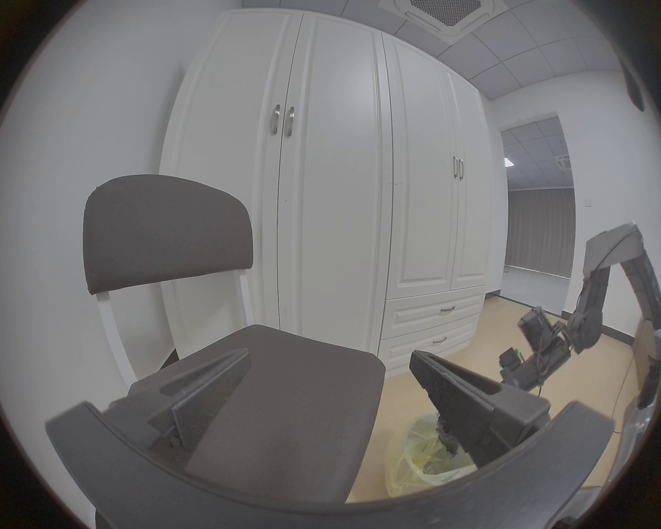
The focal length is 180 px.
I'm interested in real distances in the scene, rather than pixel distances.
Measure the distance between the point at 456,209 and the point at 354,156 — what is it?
55.4 centimetres

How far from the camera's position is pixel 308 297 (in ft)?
1.93

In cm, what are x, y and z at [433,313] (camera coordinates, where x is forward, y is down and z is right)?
(77.8, 23.3, 50.5)

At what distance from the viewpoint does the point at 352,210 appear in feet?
1.90

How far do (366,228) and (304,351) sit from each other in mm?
436

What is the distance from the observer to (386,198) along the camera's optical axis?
605 millimetres

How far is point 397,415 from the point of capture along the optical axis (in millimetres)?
568

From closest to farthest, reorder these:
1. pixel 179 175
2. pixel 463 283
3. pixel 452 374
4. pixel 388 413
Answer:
pixel 452 374 < pixel 179 175 < pixel 388 413 < pixel 463 283

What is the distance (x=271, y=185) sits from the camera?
495 millimetres

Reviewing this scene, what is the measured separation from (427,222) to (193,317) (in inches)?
37.06

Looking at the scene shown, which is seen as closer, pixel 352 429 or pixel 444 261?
pixel 352 429

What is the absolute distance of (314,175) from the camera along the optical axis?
20.64 inches

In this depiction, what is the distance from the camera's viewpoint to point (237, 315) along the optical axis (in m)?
0.53

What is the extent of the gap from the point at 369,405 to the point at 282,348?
0.720 feet

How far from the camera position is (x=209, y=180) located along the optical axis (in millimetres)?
439

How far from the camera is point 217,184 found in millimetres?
449

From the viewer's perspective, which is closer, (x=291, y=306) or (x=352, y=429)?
(x=352, y=429)

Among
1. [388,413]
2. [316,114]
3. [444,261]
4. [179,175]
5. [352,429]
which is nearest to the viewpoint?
[352,429]

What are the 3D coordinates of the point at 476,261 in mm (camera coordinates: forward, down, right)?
(826, -22, 819)

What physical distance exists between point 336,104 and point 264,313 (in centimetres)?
76.4

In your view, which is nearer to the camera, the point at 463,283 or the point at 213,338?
the point at 213,338

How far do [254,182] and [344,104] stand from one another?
1.396 ft

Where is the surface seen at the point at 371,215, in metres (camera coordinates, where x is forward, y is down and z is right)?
(0.600, -0.176, 0.144)
